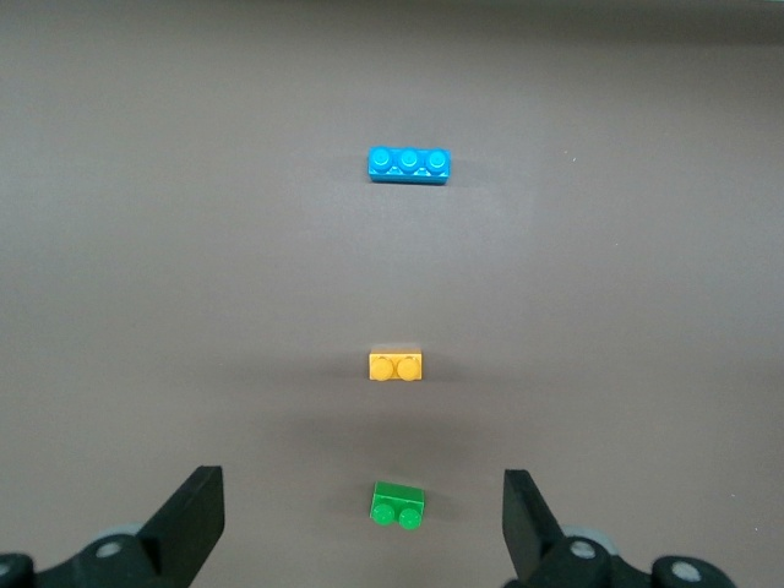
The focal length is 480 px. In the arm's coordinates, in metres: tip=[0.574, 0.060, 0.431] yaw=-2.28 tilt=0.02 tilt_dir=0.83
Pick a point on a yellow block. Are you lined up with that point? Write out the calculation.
Yellow block: at (387, 364)
Going straight down, the gripper lands at: (396, 318)
Gap right in the image ≈ -0.009 m
Gap up in the image ≈ -0.048 m
Image right, in the arm's axes = (cos(yaw), sin(yaw)) = (cos(-2.28), sin(-2.28)) = (-0.651, -0.759)
Image up, in the arm's axes = (-sin(yaw), cos(yaw)) = (0.759, -0.651)
Move = gap right × image right + gap up × image up = -0.009 × (-0.651, -0.759) + (-0.048) × (0.759, -0.651) = (-0.031, 0.038) m
Goal = tip + move = (0.574, 0.060) + (-0.031, 0.038) = (0.543, 0.098) m
Distance to move = √((-0.031)² + 0.038²) = 0.049 m
Lined up (within 0.02 m)? 0.049 ≥ 0.02, so no
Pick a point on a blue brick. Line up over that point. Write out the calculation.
Blue brick: at (390, 164)
Going straight down, the gripper lands at: (396, 318)
Gap right in the image ≈ -0.002 m
Gap up in the image ≈ 0.182 m
Image right, in the arm's axes = (cos(yaw), sin(yaw)) = (cos(-2.28), sin(-2.28)) = (-0.651, -0.759)
Image up, in the arm's axes = (-sin(yaw), cos(yaw)) = (0.759, -0.651)
Move = gap right × image right + gap up × image up = -0.002 × (-0.651, -0.759) + 0.182 × (0.759, -0.651) = (0.139, -0.117) m
Goal = tip + move = (0.574, 0.060) + (0.139, -0.117) = (0.713, -0.057) m
Distance to move = √(0.139² + (-0.117)²) = 0.182 m
Lined up to begin with (within 0.02 m)? 0.182 ≥ 0.02, so no
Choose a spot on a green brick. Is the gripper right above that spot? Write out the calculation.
Green brick: at (398, 502)
Going straight down, the gripper lands at: (396, 318)
Gap right in the image ≈ 0.000 m
Gap up in the image ≈ -0.218 m
Image right, in the arm's axes = (cos(yaw), sin(yaw)) = (cos(-2.28), sin(-2.28)) = (-0.651, -0.759)
Image up, in the arm's axes = (-sin(yaw), cos(yaw)) = (0.759, -0.651)
Move = gap right × image right + gap up × image up = 0.000 × (-0.651, -0.759) + (-0.218) × (0.759, -0.651) = (-0.165, 0.142) m
Goal = tip + move = (0.574, 0.060) + (-0.165, 0.142) = (0.409, 0.202) m
Distance to move = √((-0.165)² + 0.142²) = 0.218 m
Lined up (within 0.02 m)? 0.218 ≥ 0.02, so no
